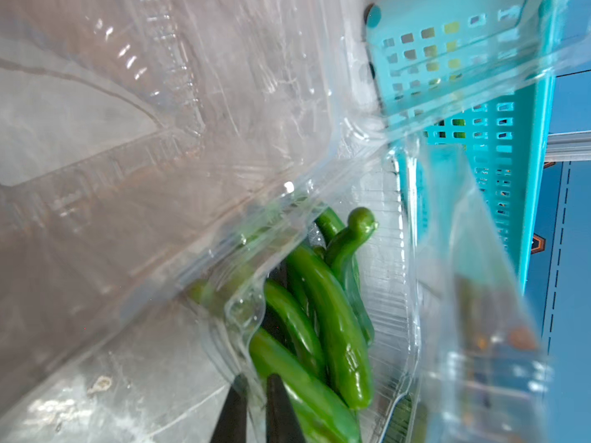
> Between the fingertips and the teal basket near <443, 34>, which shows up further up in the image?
the teal basket near <443, 34>
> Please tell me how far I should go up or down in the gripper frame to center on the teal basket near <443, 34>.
up 0.113 metres
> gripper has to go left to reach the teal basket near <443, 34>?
no
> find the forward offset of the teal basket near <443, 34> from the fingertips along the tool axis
0.154 metres
